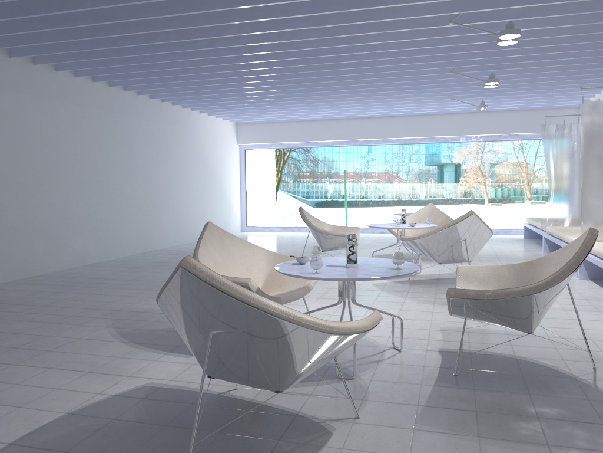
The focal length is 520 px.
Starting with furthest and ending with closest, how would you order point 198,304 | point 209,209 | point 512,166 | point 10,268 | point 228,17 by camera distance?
point 512,166, point 209,209, point 10,268, point 228,17, point 198,304

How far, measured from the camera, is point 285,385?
1.95m

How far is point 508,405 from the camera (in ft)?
7.69

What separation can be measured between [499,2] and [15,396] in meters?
4.43

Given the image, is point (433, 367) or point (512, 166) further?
point (512, 166)

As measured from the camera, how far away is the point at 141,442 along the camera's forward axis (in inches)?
80.3

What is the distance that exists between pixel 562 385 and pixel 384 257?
189 inches

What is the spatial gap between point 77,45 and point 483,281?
4.71 meters

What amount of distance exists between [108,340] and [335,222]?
9.98 meters

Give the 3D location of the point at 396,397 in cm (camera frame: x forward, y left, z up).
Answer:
(245, -44, -80)

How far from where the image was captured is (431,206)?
7.34 metres

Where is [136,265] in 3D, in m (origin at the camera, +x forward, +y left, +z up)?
(6.85, 2.17, -0.51)

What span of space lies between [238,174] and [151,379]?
372 inches

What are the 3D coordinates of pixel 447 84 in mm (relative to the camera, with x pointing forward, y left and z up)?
(7818, -2182, 2129)

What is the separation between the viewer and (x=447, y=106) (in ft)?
32.2

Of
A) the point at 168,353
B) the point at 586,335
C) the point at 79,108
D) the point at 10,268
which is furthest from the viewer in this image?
the point at 79,108

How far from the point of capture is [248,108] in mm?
9827

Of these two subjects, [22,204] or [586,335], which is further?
[22,204]

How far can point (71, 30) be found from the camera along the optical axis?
5.09 metres

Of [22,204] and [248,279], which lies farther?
[22,204]

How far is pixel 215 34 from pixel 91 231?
3449mm

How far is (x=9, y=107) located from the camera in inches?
227

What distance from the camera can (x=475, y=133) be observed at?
410 inches
